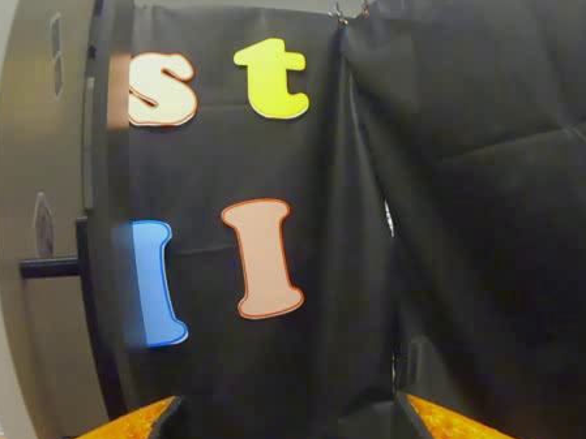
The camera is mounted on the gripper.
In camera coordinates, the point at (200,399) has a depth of 0.85m.
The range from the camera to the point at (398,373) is 1.01m.
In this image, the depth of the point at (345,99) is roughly 1.14m.
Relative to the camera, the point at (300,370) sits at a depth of 0.98m.
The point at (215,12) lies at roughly 1.05m from the camera.
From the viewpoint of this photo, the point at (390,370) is 1.02m away.
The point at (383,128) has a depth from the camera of 1.03m.
